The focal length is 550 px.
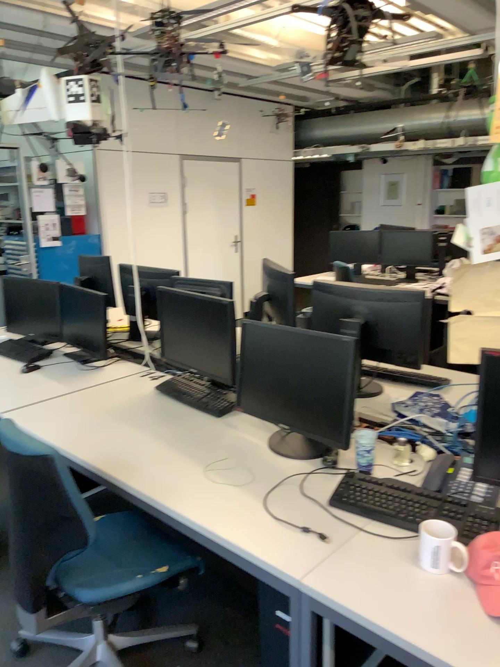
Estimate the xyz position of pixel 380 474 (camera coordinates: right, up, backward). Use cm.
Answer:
(42, -47, -176)

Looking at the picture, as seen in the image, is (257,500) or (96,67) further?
(96,67)

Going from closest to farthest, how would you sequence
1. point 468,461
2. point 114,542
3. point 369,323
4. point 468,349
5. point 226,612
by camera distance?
point 468,349, point 468,461, point 114,542, point 226,612, point 369,323

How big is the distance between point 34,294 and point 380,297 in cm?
215

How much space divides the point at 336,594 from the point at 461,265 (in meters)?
0.93

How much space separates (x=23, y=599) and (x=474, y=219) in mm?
1723

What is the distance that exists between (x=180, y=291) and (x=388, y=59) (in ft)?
4.04

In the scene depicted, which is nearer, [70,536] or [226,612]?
[70,536]

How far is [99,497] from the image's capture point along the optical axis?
267 cm

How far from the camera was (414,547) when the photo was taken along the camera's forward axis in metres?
1.41

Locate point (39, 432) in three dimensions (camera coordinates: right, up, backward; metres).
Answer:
(-0.80, -0.41, -2.12)

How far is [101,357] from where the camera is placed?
314cm

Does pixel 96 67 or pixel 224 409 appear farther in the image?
pixel 96 67

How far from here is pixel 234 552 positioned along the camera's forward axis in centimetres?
143

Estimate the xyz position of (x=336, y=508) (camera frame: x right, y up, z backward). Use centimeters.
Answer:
(25, -52, -159)

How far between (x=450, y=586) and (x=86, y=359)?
2.32 m

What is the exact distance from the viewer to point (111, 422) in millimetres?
2242

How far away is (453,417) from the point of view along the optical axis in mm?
2148

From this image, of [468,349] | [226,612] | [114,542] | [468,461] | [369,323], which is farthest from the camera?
[369,323]

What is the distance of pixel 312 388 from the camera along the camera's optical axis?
73.6 inches

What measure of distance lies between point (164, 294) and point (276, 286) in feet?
2.32

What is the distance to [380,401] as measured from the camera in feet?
7.93

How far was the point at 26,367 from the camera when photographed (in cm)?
293
